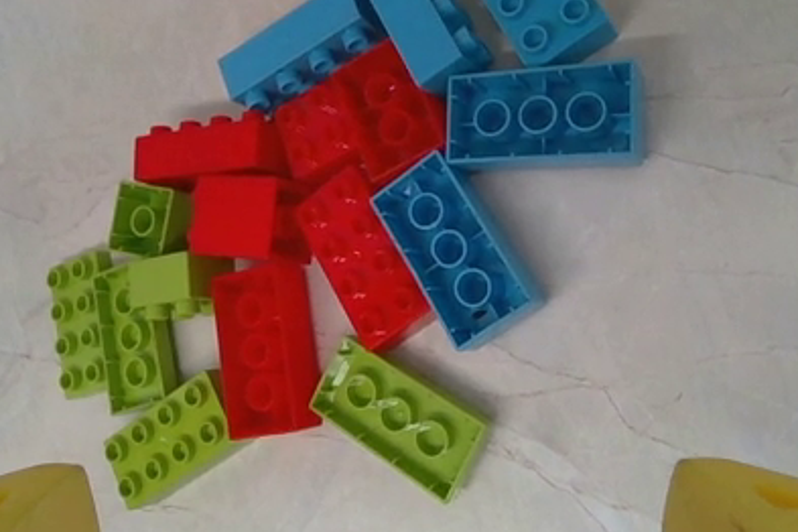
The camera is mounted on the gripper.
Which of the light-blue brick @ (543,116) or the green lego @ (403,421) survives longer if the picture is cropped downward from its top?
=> the green lego
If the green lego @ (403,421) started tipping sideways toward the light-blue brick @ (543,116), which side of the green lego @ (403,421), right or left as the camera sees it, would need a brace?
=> right
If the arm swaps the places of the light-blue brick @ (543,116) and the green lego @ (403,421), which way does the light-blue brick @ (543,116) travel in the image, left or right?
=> left
